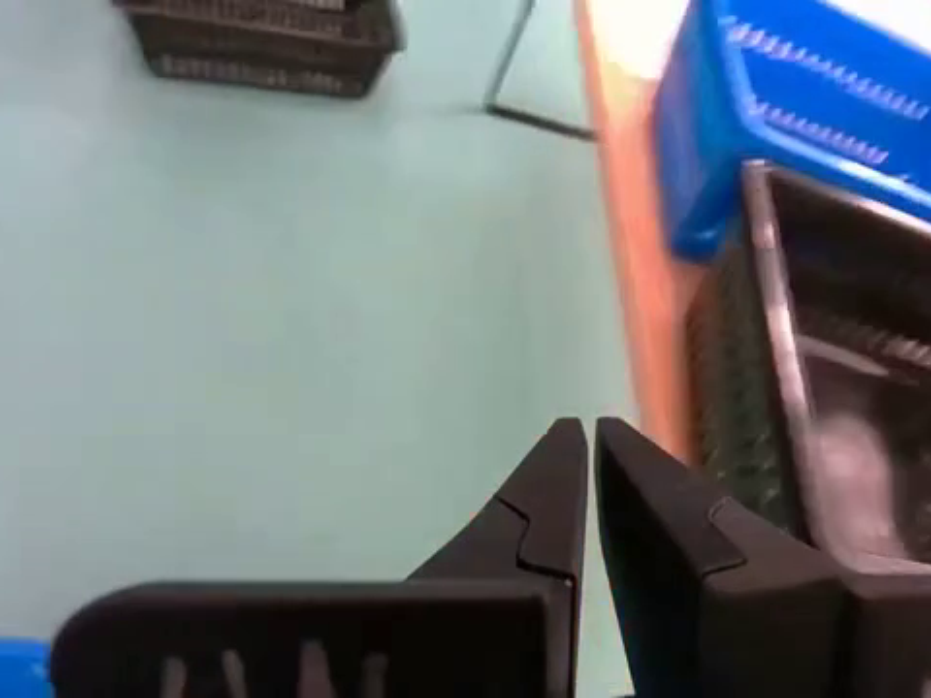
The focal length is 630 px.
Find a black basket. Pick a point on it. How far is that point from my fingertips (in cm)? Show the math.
Where the fingertips would meet: pixel (607, 457), depth: about 10.9 cm
Black basket: pixel (278, 45), depth: about 36.8 cm
Ahead = object depth - fingertip depth = 36.8 - 10.9 = 25.9 cm
Right of the fingertips: about -17.0 cm
Down from the fingertips: about -20.0 cm
Straight-line distance = sqrt(ahead^2 + right^2 + down^2) = sqrt(25.9^2 + (-17.0)^2 + (-20.0)^2) = 36.9 cm
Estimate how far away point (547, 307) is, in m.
0.389
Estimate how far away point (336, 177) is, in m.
0.378
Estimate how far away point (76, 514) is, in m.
0.241
